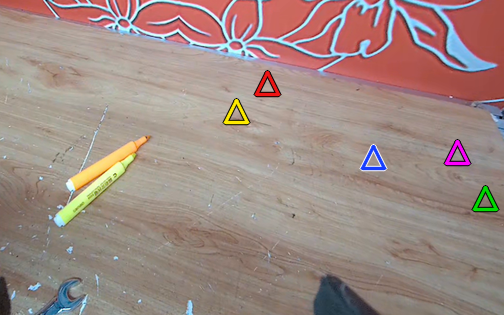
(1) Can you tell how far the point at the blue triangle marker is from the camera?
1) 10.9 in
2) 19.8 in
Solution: 2
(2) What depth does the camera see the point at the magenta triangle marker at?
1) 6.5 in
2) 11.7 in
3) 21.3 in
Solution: 3
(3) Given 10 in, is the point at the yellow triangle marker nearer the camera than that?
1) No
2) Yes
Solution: 1
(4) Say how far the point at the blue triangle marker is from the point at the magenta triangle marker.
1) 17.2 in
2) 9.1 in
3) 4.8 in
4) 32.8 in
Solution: 3
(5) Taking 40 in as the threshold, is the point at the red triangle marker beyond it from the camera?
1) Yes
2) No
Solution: 2
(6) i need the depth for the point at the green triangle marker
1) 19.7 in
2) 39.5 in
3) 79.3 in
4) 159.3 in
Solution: 1
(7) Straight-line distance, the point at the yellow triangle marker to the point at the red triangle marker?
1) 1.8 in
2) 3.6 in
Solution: 2
